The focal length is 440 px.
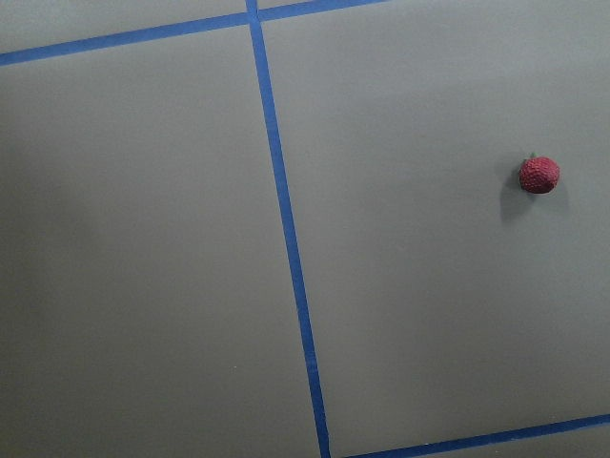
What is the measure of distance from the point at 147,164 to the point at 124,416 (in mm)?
222

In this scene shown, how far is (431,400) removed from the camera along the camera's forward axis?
39.2 cm

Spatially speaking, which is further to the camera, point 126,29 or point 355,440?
point 355,440

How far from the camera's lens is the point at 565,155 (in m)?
0.378

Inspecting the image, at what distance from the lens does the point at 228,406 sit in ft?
1.285

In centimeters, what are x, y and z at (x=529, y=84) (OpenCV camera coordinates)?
(18.9, -12.4, 37.3)

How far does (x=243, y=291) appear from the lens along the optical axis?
1.259 ft

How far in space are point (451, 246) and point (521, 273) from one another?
2.61 inches

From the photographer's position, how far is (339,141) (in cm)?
37.4

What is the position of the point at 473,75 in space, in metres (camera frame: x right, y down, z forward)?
(0.141, -0.130, 0.371)

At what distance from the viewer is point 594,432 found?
1.299ft

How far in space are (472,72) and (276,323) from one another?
0.270 metres

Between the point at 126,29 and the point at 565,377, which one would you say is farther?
the point at 565,377

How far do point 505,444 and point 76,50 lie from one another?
504 mm

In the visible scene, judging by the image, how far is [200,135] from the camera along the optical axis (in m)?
0.373

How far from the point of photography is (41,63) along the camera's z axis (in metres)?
0.368

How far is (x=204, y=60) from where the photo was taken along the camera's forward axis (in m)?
0.369

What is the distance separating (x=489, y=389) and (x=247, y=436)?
21.8 centimetres

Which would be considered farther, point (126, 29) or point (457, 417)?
point (457, 417)

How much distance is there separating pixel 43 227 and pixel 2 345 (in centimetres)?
11.2

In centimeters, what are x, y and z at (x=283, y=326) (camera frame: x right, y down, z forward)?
(-1.9, 8.3, 38.6)
